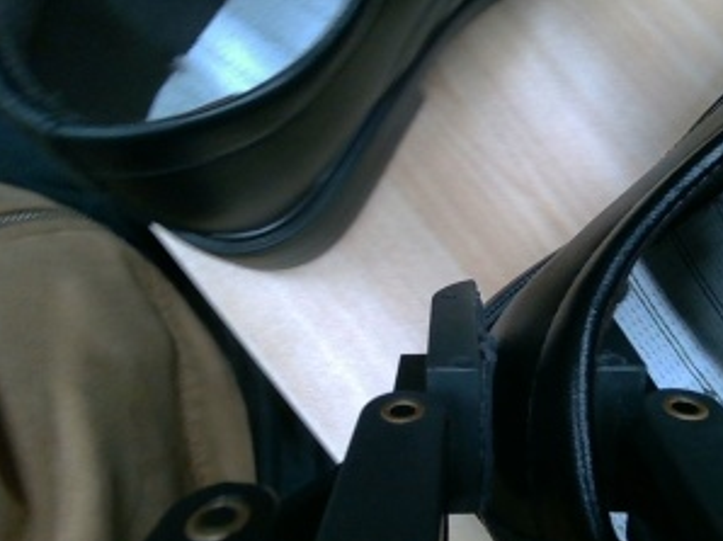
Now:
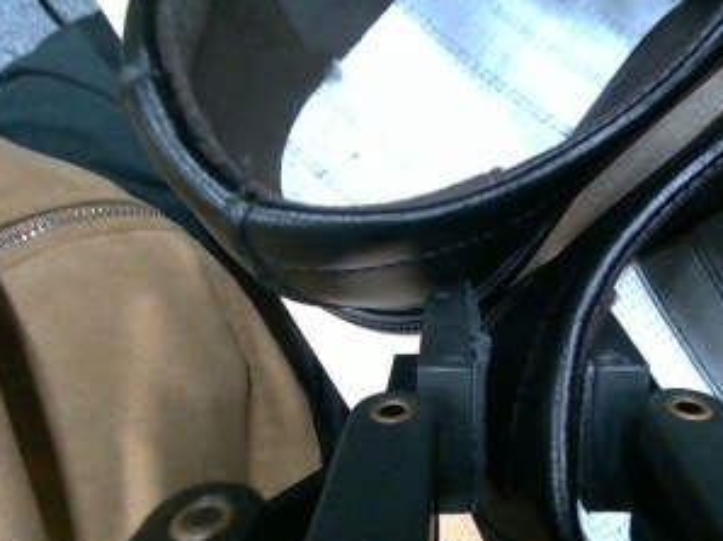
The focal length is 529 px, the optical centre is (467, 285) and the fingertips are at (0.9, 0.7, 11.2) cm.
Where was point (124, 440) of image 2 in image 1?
[57, 390]
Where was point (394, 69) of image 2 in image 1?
[227, 56]
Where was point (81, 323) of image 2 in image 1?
[13, 304]
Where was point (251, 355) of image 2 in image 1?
[175, 329]
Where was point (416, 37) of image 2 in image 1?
[242, 34]
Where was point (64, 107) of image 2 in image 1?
out of view
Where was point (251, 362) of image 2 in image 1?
[176, 335]
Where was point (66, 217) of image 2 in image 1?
out of view
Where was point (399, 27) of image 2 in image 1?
[227, 24]
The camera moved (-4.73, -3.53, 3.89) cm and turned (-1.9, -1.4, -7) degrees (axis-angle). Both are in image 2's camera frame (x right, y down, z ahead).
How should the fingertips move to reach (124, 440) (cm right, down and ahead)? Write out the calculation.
Same point in image 1: (57, 390)
Lens distortion: small
Without the rotation = (57, 390) rotated by (1.9, 1.4, 7) degrees = (71, 321)
Shift in y = 321 - 440 = -119 px
Pixels from centre = 321 - 285 = 36 px
Depth = (focal length * move down - pixels from centre * move ahead) / shift = (529 * (-3.53) - 36 * 3.89) / (-119) = (-1867.37 - 140.04) / (-119) = -2007.41 / (-119) = 16.9 cm
Right of the camera ≈ -11.1 cm
Down from the camera ≈ 5.0 cm
From the fingertips = (right, down, depth) - fingertips = (-11.1, 5.0, 16.9) - (0.9, 0.7, 11.2) = (-12.0, 4.3, 5.7) cm
If I closed now, would that point be between the fingertips? no
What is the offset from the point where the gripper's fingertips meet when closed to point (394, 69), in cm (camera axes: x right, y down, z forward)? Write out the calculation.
Same point in image 1: (227, 56)
Lens distortion: small
Without the rotation = (227, 56) rotated by (1.9, 1.4, 7) degrees = (270, 10)
Shift in x = 270 - 394 = -124 px
Pixels from centre = 270 - 467 = -197 px
Depth = (focal length * move right - pixels from centre * move ahead) / shift = (529 * (-4.73) - (-197) * 3.89) / (-124) = (-2502.17 - (-766.33)) / (-124) = -1735.84 / (-124) = 14.0 cm
Right of the camera = (x - centre x) * depth / focal length = (394 - 467) * 14.0 / 529 = -1.9 cm
Down from the camera = (y - centre y) * depth / focal length = (69 - 285) * 14.0 / 529 = -5.7 cm
From the fingertips = (right, down, depth) - fingertips = (-1.9, -5.7, 14.0) - (0.9, 0.7, 11.2) = (-2.8, -6.4, 2.8) cm
If I closed now, would that point be between the fingertips? no
